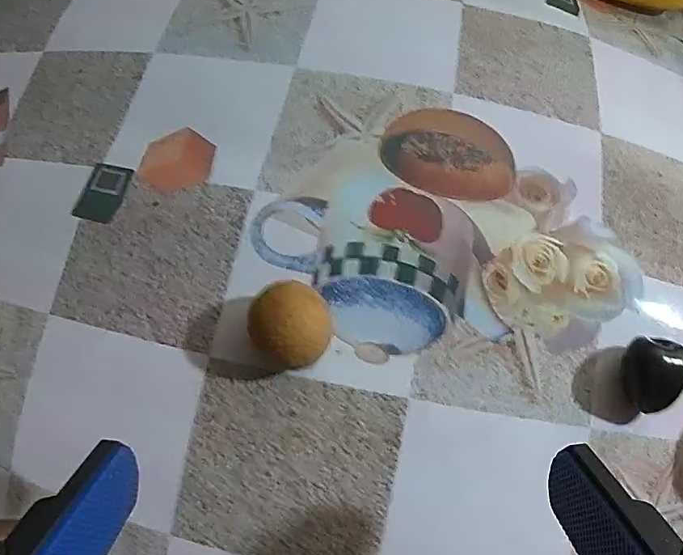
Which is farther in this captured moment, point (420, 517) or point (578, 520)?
point (420, 517)

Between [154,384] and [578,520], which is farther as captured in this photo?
[154,384]

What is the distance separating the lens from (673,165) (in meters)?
0.187

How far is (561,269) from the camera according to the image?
0.171 meters

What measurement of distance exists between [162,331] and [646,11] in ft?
1.026

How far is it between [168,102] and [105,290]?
8.4 cm

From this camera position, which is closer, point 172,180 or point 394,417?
point 394,417

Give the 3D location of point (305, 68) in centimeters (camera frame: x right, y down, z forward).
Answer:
(-1.5, -8.9, 19.7)

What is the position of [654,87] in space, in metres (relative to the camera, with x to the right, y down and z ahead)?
(0.158, -0.098, 0.202)

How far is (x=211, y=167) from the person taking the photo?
18.2cm

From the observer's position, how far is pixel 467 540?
14.1cm

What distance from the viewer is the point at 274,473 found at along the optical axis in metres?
0.147

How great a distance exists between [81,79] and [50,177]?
5.3cm

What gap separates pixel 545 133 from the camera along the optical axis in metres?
0.189

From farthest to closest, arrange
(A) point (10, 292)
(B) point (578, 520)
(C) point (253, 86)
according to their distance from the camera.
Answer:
(C) point (253, 86) > (A) point (10, 292) > (B) point (578, 520)

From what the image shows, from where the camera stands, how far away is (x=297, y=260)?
0.170m

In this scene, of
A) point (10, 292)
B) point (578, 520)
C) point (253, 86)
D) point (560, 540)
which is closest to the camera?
point (578, 520)

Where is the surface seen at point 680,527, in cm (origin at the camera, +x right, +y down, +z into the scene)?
(13.1, 9.4, 14.0)

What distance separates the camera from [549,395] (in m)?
0.157

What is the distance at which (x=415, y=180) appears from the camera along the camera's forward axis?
18.2 centimetres

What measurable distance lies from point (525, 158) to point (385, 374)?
0.337 ft

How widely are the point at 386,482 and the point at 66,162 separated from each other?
17.7cm

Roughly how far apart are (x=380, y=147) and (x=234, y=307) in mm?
81
